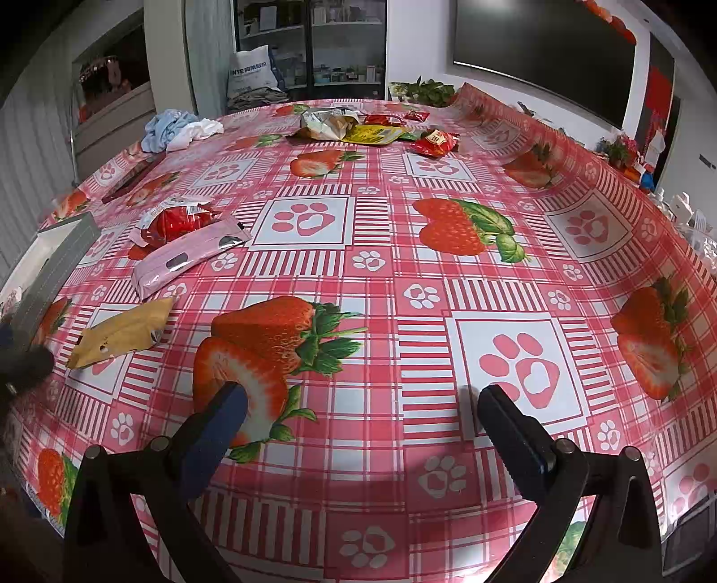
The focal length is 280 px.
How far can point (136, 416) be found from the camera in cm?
9.8

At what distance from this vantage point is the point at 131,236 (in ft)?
0.61

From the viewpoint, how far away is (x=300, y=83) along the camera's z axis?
4.292 feet

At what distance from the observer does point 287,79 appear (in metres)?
1.28

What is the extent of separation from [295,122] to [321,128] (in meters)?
0.19

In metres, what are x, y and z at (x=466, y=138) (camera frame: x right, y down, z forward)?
(0.168, -0.268, 0.359)

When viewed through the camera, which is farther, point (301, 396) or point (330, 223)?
point (330, 223)

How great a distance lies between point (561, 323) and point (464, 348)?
2.85 inches

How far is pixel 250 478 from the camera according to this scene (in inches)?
3.49

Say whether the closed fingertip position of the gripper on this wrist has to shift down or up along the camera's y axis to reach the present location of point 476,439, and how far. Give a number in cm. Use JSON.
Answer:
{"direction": "down", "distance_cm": 1.9}

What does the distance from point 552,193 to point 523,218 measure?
0.07 m

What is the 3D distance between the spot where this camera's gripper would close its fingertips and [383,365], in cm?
1.4

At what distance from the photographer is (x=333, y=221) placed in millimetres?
194

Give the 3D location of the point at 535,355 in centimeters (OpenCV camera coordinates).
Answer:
(9.2, 2.6, 12.5)

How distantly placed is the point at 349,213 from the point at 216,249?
0.332ft

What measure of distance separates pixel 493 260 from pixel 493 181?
14.9 centimetres

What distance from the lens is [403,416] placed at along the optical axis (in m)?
0.11

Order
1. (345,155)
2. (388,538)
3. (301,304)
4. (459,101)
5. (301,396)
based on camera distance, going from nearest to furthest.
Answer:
(388,538), (301,396), (301,304), (345,155), (459,101)

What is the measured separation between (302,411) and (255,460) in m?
0.03

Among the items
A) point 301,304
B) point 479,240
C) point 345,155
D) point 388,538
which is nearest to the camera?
point 388,538

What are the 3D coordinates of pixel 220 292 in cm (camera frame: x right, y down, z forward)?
(-8.5, -0.9, 15.1)

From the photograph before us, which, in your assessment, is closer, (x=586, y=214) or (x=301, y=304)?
(x=301, y=304)

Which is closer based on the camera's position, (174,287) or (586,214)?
(174,287)

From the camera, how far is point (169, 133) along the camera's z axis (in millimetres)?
390

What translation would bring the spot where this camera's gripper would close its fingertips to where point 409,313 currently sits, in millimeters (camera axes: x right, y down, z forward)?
(24, -33, 13)

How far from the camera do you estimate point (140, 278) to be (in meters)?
0.14

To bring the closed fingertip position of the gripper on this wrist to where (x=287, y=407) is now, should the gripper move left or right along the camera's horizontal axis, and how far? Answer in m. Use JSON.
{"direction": "left", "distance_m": 0.033}
